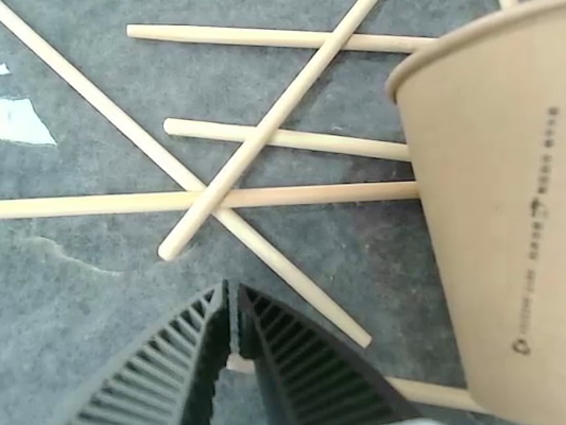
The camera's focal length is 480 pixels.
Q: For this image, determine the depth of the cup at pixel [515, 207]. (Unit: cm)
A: Maybe 9.6 cm.
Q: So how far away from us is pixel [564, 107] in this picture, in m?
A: Pixel [564, 107] sits about 0.087 m away.
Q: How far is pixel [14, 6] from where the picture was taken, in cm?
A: Depth: 17.9 cm.
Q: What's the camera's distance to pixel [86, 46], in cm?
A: 17.6 cm, roughly.
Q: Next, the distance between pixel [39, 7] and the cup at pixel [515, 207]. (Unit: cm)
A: Roughly 17.8 cm.
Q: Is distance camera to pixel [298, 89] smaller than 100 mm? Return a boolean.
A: false
